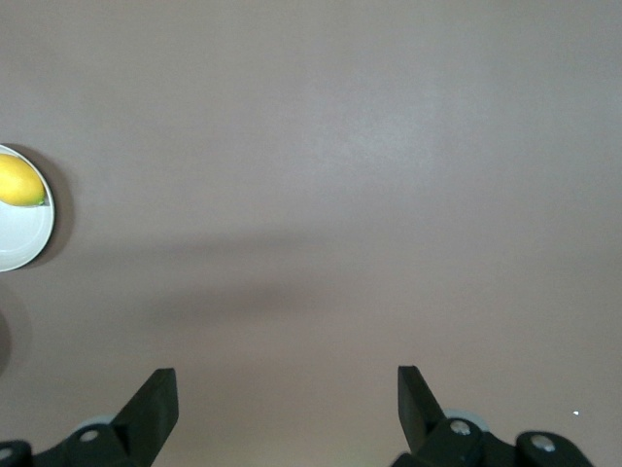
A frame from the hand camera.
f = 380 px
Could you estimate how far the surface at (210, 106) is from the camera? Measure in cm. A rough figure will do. 56cm
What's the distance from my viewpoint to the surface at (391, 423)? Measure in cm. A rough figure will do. 61cm
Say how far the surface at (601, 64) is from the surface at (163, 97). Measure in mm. 638mm
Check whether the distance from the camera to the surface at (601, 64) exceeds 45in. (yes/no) No
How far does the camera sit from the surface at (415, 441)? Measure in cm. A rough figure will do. 12cm
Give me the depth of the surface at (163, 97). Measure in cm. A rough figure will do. 56cm
